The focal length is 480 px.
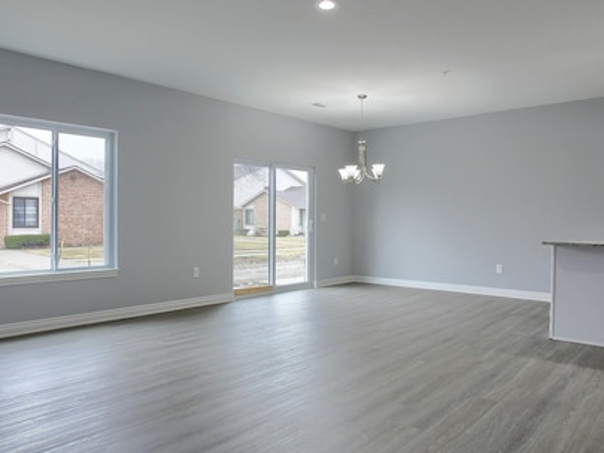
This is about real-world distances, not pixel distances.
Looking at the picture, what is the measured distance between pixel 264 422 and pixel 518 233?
5704 millimetres

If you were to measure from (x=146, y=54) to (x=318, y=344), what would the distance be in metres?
3.35

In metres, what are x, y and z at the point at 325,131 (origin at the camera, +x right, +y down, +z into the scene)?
(0.42, -1.66, 8.46)

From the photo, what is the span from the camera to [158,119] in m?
6.04

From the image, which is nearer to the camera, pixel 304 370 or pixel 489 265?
pixel 304 370

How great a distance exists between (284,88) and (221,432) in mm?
4510

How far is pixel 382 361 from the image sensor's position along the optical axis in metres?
4.01

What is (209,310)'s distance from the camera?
6181 mm

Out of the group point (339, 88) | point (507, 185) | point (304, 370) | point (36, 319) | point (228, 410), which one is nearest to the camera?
point (228, 410)

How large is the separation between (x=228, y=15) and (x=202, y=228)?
325cm

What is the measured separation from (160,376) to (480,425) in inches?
87.6

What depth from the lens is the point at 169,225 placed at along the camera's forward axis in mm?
6155

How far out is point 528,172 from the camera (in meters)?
7.13

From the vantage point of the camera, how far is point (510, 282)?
24.0 feet

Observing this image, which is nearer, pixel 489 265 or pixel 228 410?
pixel 228 410

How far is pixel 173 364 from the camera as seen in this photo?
387 centimetres

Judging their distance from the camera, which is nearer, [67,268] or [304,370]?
[304,370]

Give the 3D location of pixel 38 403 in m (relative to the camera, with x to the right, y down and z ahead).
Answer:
(-1.68, 1.13, 3.06)

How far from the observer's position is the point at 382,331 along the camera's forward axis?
5.07 m

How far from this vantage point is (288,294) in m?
7.56

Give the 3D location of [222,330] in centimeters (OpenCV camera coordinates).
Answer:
(-84, 109, 509)

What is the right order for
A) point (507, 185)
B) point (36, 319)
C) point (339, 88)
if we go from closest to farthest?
point (36, 319) → point (339, 88) → point (507, 185)

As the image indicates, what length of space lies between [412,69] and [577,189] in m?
3.18
